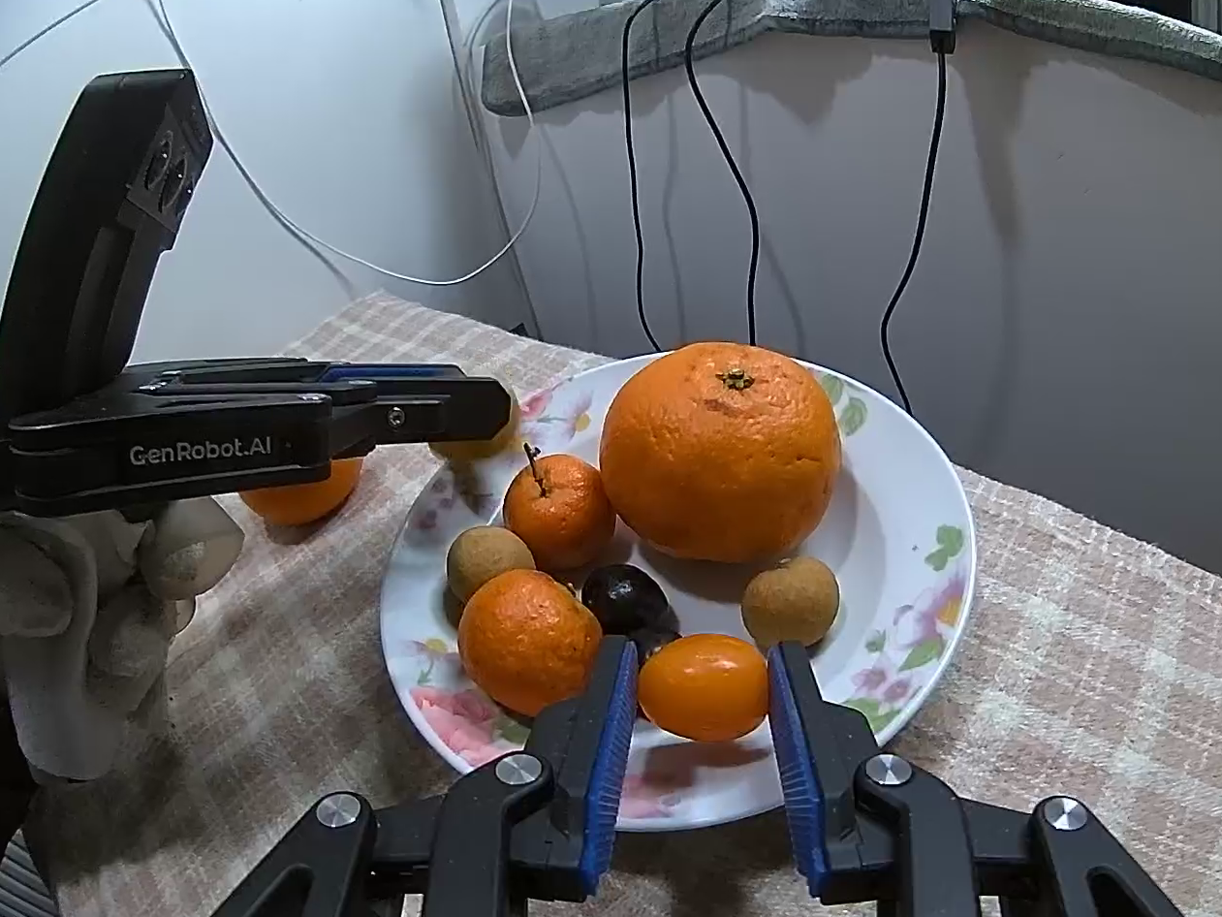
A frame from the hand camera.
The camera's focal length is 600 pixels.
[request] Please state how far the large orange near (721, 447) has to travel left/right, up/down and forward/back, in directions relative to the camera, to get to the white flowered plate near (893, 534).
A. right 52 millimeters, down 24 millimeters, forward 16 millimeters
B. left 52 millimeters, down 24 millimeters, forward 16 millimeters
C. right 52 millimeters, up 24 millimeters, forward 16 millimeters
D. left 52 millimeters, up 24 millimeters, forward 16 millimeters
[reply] A
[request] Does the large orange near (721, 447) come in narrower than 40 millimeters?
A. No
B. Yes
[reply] A
